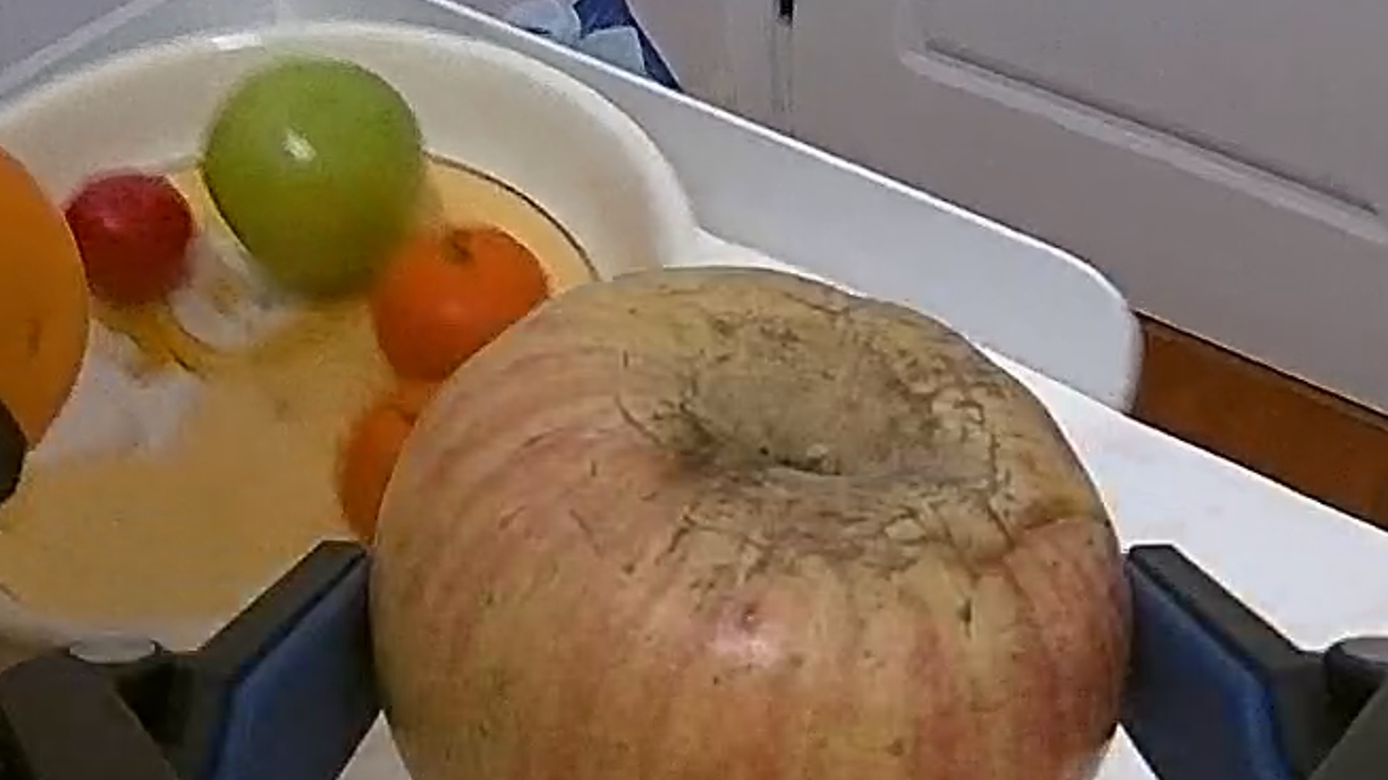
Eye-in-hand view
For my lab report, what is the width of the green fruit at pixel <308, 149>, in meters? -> approximately 0.052 meters
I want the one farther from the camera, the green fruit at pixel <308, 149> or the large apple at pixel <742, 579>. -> the green fruit
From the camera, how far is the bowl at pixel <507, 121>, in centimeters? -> approximately 39.8 centimeters
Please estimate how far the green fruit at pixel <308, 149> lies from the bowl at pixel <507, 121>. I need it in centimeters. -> approximately 6.6 centimeters
